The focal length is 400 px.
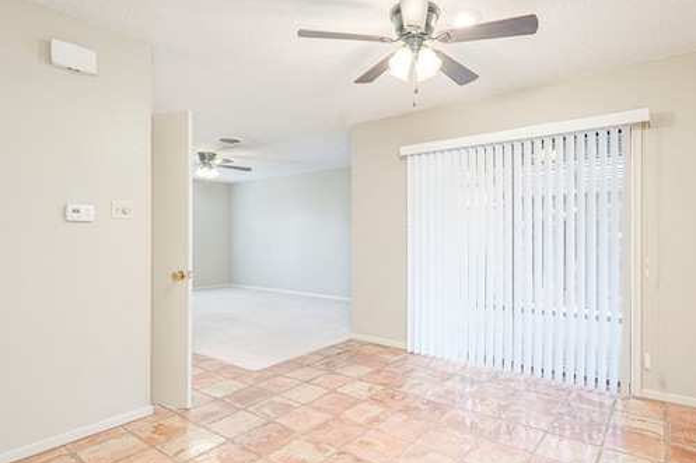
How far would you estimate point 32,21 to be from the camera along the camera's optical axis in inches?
92.8

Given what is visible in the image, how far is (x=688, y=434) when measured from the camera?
90.1 inches

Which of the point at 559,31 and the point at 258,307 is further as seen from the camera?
the point at 258,307

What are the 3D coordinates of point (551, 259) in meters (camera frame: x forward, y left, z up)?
(3.17, -1.66, -0.23)

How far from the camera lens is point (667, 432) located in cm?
232

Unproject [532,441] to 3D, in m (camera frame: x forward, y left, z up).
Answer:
(2.30, -1.09, -1.23)

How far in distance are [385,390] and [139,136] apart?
251 cm

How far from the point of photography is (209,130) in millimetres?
5188

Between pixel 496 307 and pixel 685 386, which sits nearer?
pixel 685 386

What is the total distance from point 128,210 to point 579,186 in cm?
323

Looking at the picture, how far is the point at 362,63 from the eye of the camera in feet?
9.94

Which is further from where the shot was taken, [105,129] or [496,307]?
[496,307]

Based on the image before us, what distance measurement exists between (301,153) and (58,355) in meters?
4.58

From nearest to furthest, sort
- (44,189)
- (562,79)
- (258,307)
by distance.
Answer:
(44,189), (562,79), (258,307)

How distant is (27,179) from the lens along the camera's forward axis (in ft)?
7.65

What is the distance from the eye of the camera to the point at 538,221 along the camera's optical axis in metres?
3.24

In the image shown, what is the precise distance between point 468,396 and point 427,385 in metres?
0.35

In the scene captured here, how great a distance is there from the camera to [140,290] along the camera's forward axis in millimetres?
2775

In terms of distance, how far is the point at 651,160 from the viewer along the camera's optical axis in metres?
2.77

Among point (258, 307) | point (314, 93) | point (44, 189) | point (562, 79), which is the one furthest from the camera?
point (258, 307)

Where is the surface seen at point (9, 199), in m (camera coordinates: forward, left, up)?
(2.28, 1.77, 0.17)

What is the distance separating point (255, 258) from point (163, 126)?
22.0ft

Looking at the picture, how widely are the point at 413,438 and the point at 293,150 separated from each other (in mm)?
4763
